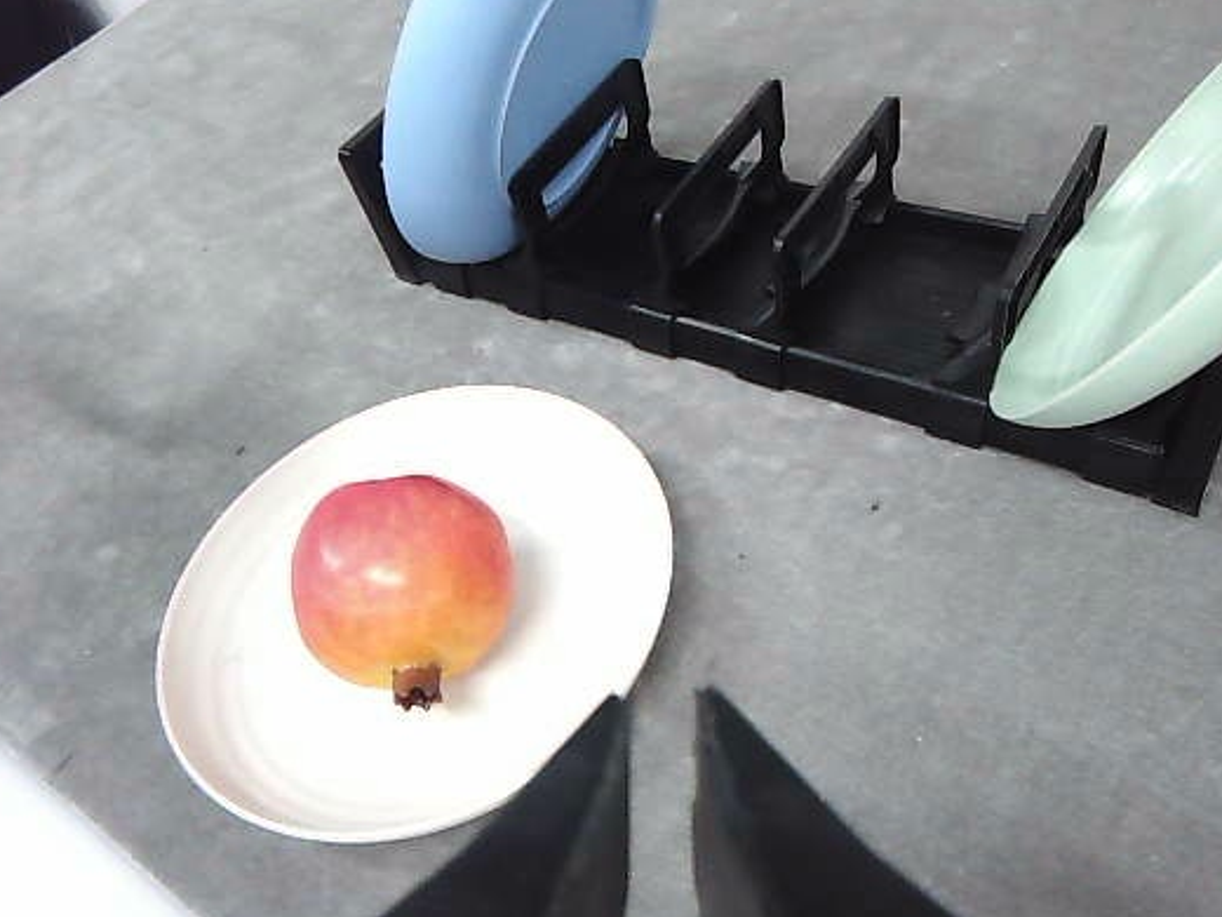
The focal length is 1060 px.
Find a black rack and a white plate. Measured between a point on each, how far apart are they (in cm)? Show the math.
Black rack: at (865, 299), depth: about 48.7 cm
White plate: at (306, 753), depth: about 38.7 cm
Gap across the image: about 28.7 cm
Depth gap = 48.7 - 38.7 = 10.0 cm
Straight-line distance = sqrt(gap across the image^2 + depth gap^2) = sqrt(28.7^2 + 10.0^2) = 30.4 cm
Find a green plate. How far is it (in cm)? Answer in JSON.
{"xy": [1180, 255], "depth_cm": 39.8}
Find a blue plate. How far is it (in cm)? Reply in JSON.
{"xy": [532, 1], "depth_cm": 41.6}
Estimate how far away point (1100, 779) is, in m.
0.336
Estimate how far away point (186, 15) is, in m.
0.848
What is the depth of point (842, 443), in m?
0.444
